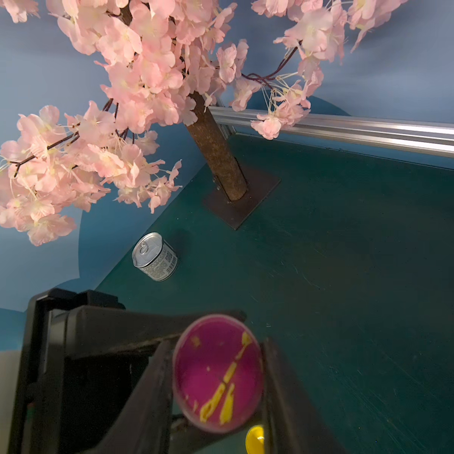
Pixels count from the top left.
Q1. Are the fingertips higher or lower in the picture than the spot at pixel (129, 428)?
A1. Higher.

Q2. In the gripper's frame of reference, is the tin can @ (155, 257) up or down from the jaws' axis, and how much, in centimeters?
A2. Down: 21.1 cm.

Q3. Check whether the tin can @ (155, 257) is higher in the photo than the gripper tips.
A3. Yes.

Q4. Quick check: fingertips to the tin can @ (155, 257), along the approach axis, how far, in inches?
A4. About 13.8 in.

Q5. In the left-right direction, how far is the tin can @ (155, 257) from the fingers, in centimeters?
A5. Left: 11.7 cm.

